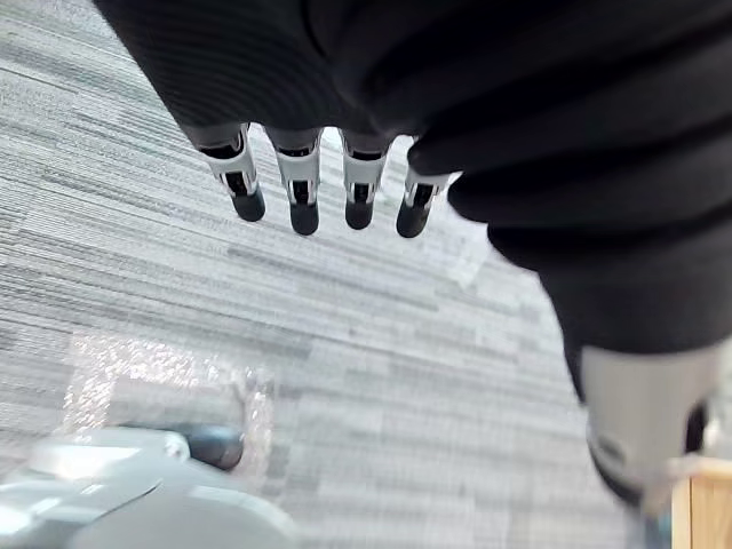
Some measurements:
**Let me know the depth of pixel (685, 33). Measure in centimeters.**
3.5 cm

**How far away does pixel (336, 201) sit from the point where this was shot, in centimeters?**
74.5 cm

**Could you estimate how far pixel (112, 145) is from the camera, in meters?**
0.590 m

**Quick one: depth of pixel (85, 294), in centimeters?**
53.2 cm

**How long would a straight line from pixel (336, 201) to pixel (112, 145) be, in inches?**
15.8 in

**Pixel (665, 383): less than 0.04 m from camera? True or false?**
False

